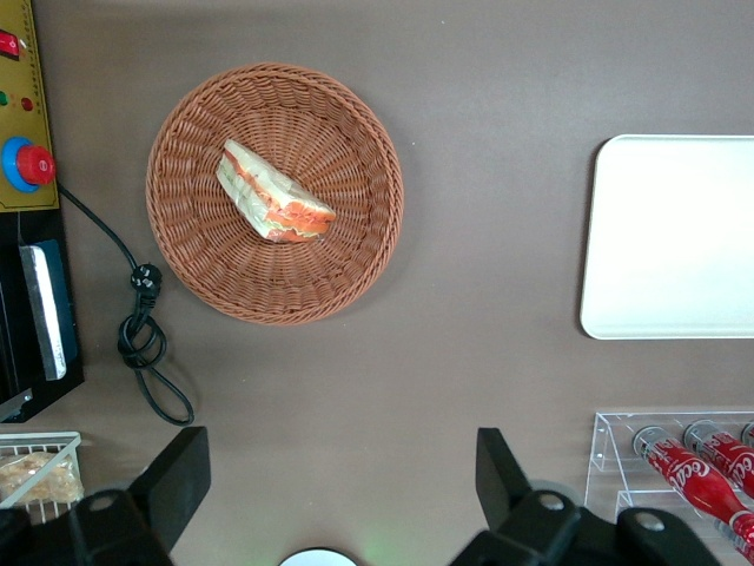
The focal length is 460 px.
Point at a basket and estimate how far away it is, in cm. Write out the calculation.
Pixel: (331, 130)
Edges: (275, 64), (275, 324)
Size in pixels = 324 - 64 = 260 px
True size ~ 29.1 cm
Distance = focal length * true size / size in pixels = 460 * 29.1 / 260 = 51.5 cm
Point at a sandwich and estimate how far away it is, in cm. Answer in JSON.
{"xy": [275, 195], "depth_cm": 45.5}
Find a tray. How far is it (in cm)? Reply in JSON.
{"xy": [672, 236], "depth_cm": 59.6}
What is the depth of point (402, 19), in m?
0.532
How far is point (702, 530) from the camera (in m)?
0.698
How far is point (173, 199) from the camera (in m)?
0.535
